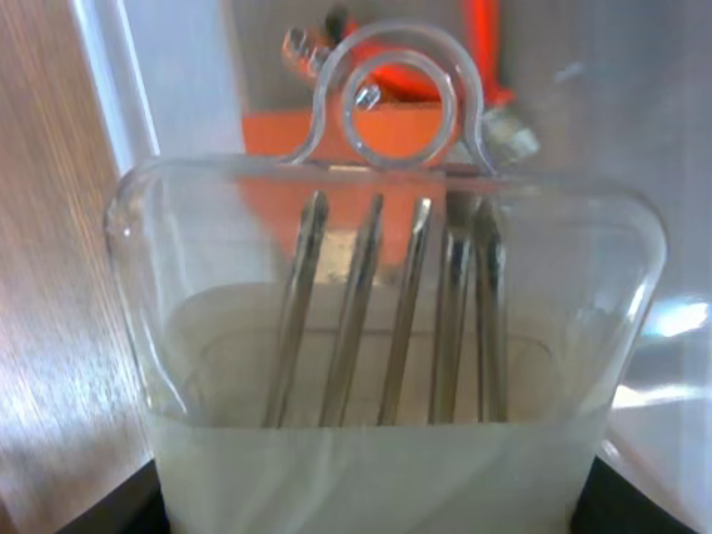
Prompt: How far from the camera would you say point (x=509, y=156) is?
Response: Approximately 23.8 cm.

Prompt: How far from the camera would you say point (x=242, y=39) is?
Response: Approximately 23.4 cm.

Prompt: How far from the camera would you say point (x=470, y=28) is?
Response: Approximately 22.6 cm.

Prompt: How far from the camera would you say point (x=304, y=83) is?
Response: Approximately 23.7 cm.

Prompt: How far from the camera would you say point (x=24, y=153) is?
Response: Approximately 25.4 cm.

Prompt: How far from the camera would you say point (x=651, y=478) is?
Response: Approximately 27.8 cm.

